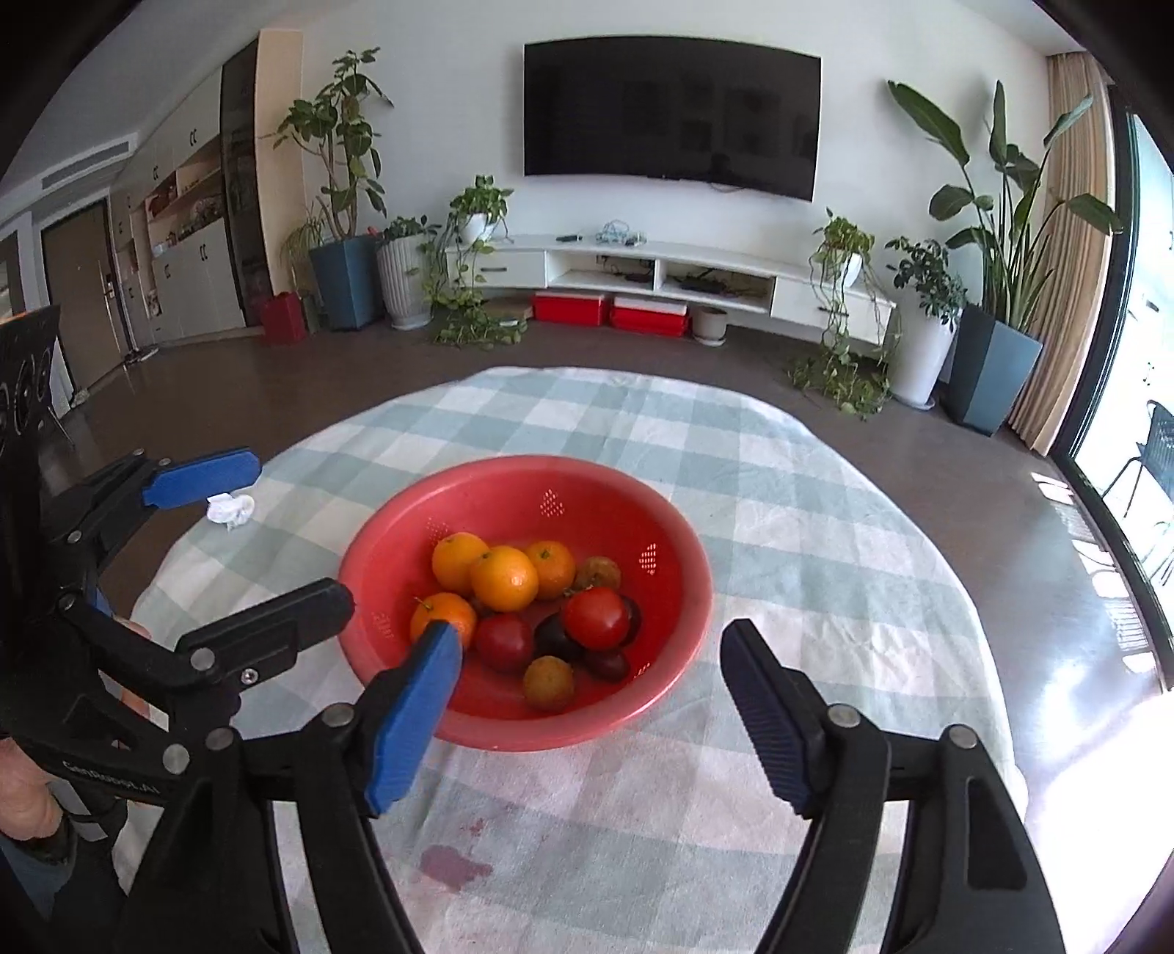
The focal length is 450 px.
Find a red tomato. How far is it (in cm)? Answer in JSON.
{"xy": [596, 621], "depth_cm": 21.8}
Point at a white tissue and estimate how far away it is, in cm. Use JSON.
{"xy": [226, 508], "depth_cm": 30.5}
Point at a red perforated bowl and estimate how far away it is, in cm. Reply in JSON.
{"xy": [519, 501], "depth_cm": 30.3}
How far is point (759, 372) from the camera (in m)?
1.74
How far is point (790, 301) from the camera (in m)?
1.56
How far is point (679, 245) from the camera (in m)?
1.80
